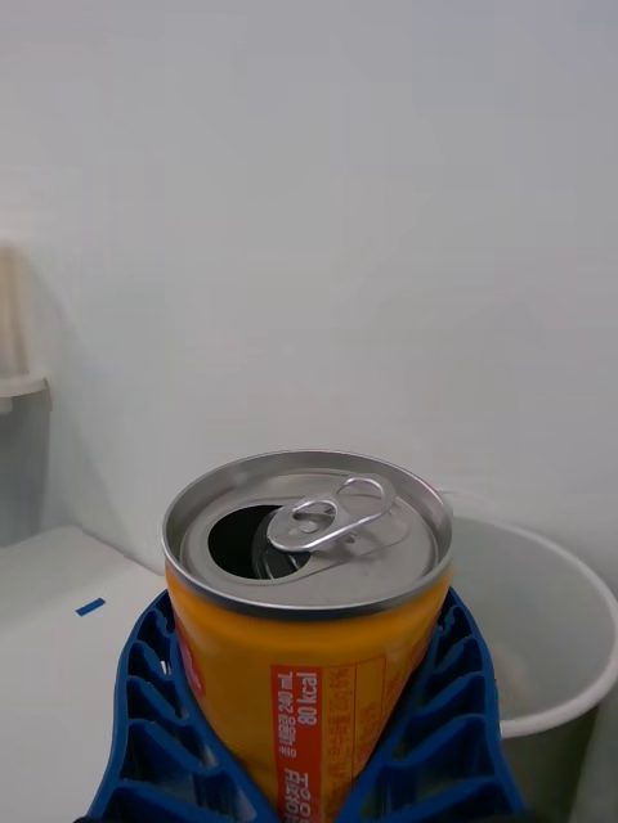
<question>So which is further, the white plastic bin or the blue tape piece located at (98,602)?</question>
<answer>The blue tape piece.</answer>
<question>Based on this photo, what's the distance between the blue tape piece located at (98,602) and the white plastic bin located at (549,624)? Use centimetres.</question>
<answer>Approx. 55.1 cm.</answer>
